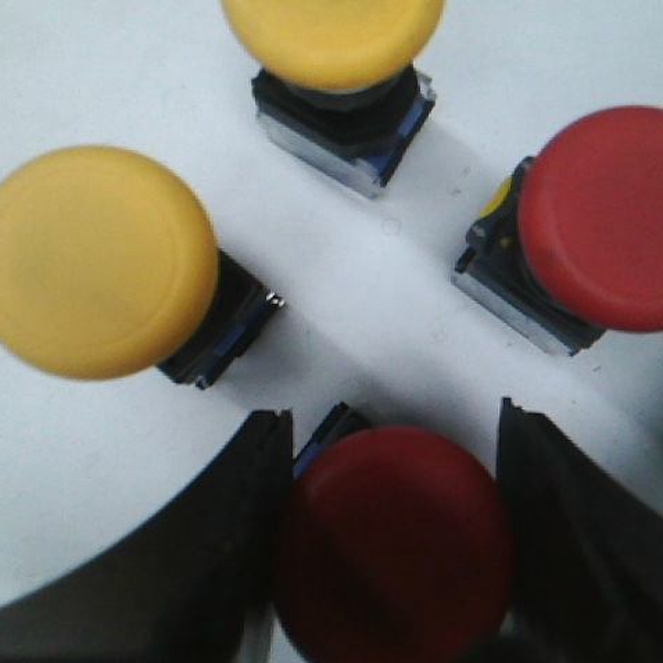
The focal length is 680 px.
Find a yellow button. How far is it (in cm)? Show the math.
Pixel: (93, 255)
Edge pixels: (93, 147), (93, 377)
Size in pixels = 377 - 147 = 230 px
True size ≈ 3.7 cm
Depth = focal length * true size / size in pixels = 680 * 3.7 / 230 = 10.9 cm
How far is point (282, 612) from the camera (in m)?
0.103
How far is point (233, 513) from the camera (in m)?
0.085
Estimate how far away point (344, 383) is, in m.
0.182
